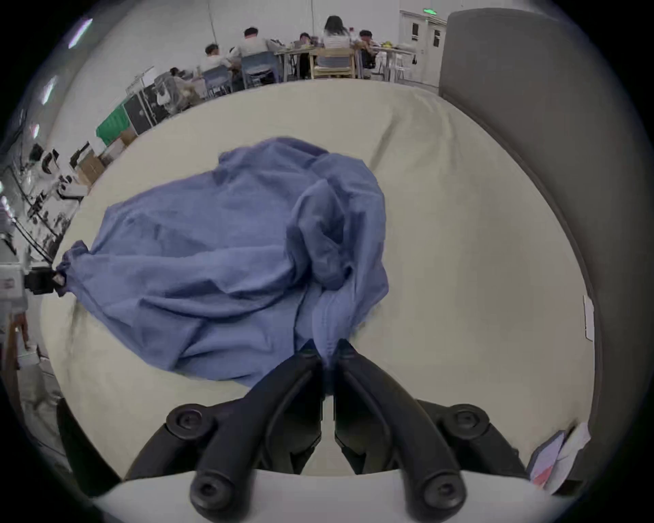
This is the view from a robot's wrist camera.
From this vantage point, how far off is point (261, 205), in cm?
16.2cm.
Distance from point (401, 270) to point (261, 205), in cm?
14.2cm.
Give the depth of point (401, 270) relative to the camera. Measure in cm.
17.7cm.
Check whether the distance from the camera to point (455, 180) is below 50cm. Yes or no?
Yes.
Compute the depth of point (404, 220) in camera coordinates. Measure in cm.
20.6cm.
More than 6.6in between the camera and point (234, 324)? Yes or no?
No.
